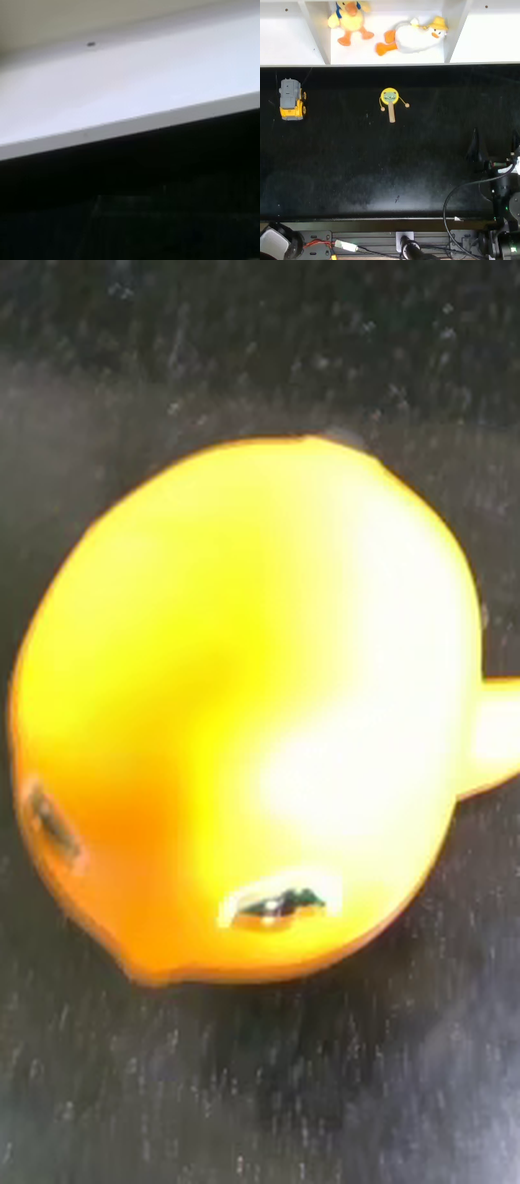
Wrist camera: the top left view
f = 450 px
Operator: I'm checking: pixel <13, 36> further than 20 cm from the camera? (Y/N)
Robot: Y
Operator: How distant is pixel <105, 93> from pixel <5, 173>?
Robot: approximately 14.1 cm
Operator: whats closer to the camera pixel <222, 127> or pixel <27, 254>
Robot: pixel <27, 254>
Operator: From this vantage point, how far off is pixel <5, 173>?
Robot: approximately 42.3 cm
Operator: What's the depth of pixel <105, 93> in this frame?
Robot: approximately 35.4 cm
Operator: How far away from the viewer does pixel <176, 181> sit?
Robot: approximately 38.5 cm
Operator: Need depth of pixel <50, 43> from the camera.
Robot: approximately 46.6 cm
